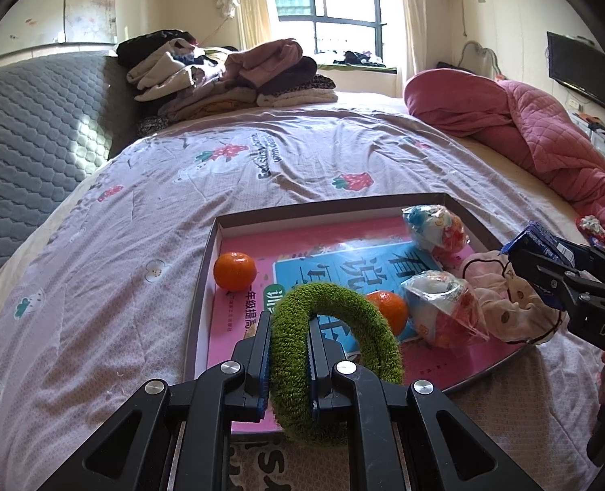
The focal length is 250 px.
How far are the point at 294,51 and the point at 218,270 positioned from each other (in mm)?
1114

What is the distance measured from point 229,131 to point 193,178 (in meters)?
0.297

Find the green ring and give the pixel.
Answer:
[336, 333]

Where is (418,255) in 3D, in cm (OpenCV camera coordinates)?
(12.3, 1.0, 24.4)

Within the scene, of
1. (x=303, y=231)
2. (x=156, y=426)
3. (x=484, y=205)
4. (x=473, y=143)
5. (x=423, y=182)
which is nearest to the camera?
(x=156, y=426)

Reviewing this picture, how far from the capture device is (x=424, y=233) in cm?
22.5

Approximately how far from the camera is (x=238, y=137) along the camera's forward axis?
1.875ft

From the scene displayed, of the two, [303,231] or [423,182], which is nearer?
[303,231]

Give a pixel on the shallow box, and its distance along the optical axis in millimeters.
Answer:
(204,269), 211 millimeters

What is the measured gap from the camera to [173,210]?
33.3cm

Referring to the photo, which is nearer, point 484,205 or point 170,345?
point 170,345

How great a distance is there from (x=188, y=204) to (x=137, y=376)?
10.29 inches

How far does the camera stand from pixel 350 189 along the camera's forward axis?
36.5 cm

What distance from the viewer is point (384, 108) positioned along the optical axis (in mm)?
902

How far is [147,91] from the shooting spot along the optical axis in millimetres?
833

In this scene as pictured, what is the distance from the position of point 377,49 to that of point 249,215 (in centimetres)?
366.1

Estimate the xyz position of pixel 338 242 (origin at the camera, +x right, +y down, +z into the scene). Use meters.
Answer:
(0.038, -0.003, 0.267)

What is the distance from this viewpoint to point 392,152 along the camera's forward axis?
47.5cm

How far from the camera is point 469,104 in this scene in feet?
1.879
